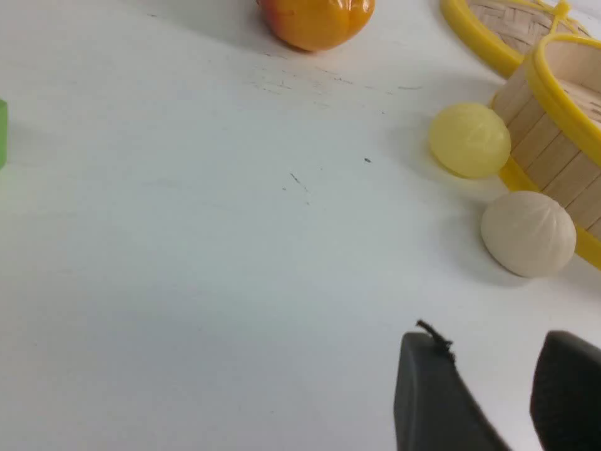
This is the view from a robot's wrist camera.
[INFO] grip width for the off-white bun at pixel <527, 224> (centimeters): 5.1
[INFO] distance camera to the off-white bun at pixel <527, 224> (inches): 12.2
